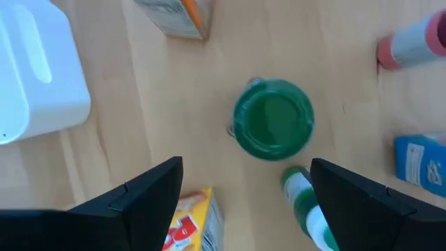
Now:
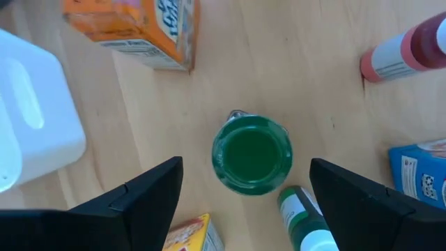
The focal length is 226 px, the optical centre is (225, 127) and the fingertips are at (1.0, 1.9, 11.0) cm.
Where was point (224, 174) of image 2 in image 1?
[244, 137]
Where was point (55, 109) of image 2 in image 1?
[63, 67]
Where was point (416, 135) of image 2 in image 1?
[423, 125]
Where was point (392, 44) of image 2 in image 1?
[413, 29]
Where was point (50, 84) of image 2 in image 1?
[58, 41]
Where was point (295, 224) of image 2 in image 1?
[301, 200]
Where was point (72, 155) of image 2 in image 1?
[76, 118]
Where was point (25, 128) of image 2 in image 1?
[33, 82]
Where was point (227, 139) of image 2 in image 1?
[250, 102]
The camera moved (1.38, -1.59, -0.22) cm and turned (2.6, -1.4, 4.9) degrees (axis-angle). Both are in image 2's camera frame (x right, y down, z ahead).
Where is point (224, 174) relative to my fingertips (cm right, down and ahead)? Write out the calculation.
Match in image 1: (244, 137)
Lens distortion: small
Corrected for the turn = (244, 137) rotated by (-2.6, 1.4, -4.9) degrees = (251, 145)
Shift in y = 145 - 174 = -29 px
Pixels from centre = 145 - 127 = 18 px
Depth = (focal length * move down - pixels from centre * move ahead) / shift = (226 * (-1.59) - 18 * (-0.22)) / (-29) = (-359.34 - (-3.96)) / (-29) = -355.38 / (-29) = 12.3 cm
Right of the camera = (x - centre x) * depth / focal length = (224 - 225) * 12.3 / 226 = -0.1 cm
Down from the camera = (y - centre y) * depth / focal length = (174 - 127) * 12.3 / 226 = 2.6 cm
From the fingertips = (right, down, depth) - fingertips = (-0.1, 2.6, 12.3) - (1.0, 1.9, 11.0) = (-1.1, 0.7, 1.3) cm
Between the fingers? maybe
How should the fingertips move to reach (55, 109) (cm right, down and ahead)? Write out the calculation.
Match in image 1: (63, 67)
Lens distortion: small
Corrected for the turn = (63, 67) rotated by (-2.6, 1.4, -4.9) degrees = (69, 92)
Shift in y = 92 - 109 = -17 px
Pixels from centre = 92 - 127 = -35 px
Depth = (focal length * move down - pixels from centre * move ahead) / shift = (226 * (-1.59) - (-35) * (-0.22)) / (-17) = (-359.34 - 7.7) / (-17) = -367.04 / (-17) = 21.6 cm
Right of the camera: about -16.4 cm
Down from the camera: about -1.7 cm
From the fingertips = (right, down, depth) - fingertips = (-16.4, -1.7, 21.6) - (1.0, 1.9, 11.0) = (-17.4, -3.6, 10.6) cm
Between the fingers? no
